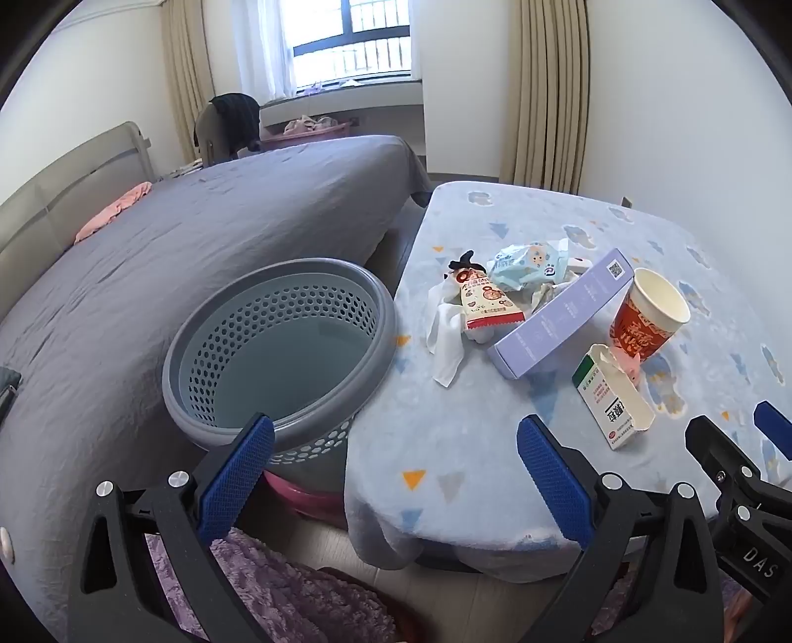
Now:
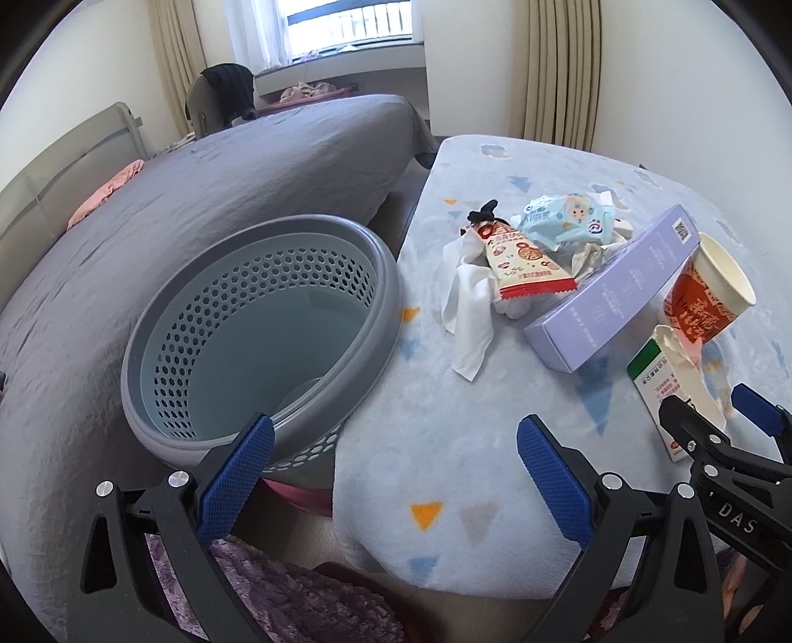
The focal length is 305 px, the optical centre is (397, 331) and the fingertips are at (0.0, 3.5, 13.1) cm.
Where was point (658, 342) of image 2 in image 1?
[592, 357]
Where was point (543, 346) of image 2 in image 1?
[498, 362]
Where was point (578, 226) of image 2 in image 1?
[537, 270]
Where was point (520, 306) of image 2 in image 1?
[485, 334]
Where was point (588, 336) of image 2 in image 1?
[530, 353]
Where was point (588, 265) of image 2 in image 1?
[544, 300]
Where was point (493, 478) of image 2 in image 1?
[462, 455]
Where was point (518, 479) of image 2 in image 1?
[480, 456]
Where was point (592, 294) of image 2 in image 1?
[533, 323]
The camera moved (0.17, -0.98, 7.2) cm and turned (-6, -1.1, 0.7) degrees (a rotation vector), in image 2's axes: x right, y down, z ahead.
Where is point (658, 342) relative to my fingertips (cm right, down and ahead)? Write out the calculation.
Match in image 1: (592, 357)
Lens distortion: too large to triangulate
Depth ~ 13.6 cm
Right of the camera ~ 16.1 cm
Down from the camera ~ 0.6 cm
Offset = (right, down, depth) - fingertips = (16.1, 0.6, 13.6) - (0.0, 3.5, 13.1) = (16.1, -2.9, 0.5) cm
Between the fingers? no
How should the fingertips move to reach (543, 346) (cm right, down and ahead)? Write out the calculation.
Match in image 1: (498, 362)
Lens distortion: too large to triangulate
Depth ~ 16.0 cm
Right of the camera ~ 8.4 cm
Down from the camera ~ 0.8 cm
Offset = (right, down, depth) - fingertips = (8.4, 0.8, 16.0) - (0.0, 3.5, 13.1) = (8.4, -2.7, 2.9) cm
Between the fingers? no
